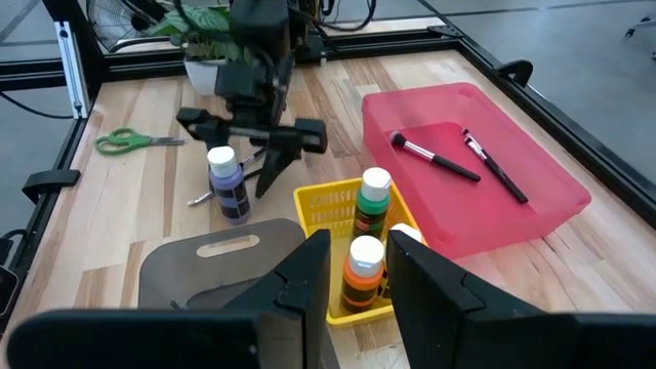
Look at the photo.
- Compared with the spot now at the image centre, does the red tray at (473, 218) slip out of the picture earlier or later when the camera turns right?
- Later.
- A vertical line starts at the photo's centre and slides sideways. To reach a side edge without ever crossing the red tray at (473, 218), which way should it slide, right or left?
- Left.
